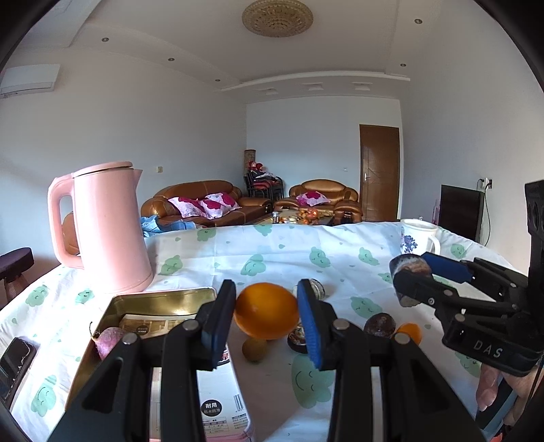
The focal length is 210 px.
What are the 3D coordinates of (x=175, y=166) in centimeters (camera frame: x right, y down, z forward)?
(-139.0, -101.2, 285.3)

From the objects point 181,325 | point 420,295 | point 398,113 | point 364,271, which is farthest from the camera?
point 398,113

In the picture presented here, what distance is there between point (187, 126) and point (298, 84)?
224.6cm

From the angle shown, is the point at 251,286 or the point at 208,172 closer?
the point at 251,286

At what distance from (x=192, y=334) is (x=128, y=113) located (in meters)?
2.989

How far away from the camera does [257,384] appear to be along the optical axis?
16.3 cm

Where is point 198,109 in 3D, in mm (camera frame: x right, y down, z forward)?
(-1193, -2174, 3075)

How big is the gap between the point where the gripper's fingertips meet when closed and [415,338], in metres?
0.192

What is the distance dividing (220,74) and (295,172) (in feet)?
8.501

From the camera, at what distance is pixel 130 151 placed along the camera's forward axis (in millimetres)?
2096

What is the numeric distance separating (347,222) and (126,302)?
10.914ft

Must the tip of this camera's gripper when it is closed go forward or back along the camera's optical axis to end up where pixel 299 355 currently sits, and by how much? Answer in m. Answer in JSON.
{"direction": "forward", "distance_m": 0.067}

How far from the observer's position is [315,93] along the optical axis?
3632mm

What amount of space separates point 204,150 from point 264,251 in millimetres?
3489

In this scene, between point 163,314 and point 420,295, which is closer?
point 420,295

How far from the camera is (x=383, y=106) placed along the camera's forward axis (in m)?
3.294

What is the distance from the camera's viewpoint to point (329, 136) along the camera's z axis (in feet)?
12.869

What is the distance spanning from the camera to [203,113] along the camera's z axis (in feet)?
10.576

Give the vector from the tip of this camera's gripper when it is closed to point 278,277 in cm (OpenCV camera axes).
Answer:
(2.3, 4.9, 25.0)

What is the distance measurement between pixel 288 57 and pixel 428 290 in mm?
3688

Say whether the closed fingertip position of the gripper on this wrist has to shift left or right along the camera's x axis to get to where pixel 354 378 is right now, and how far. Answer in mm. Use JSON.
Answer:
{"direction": "right", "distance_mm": 28}

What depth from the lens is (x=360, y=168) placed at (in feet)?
12.661

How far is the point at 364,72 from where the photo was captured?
252.7 cm

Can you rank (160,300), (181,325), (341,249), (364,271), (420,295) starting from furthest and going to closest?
1. (341,249)
2. (364,271)
3. (160,300)
4. (420,295)
5. (181,325)

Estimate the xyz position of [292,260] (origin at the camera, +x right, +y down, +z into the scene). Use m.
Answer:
(0.056, 0.060, 0.439)

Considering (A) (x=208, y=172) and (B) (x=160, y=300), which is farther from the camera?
(A) (x=208, y=172)

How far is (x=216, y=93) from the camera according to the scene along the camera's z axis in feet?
11.095
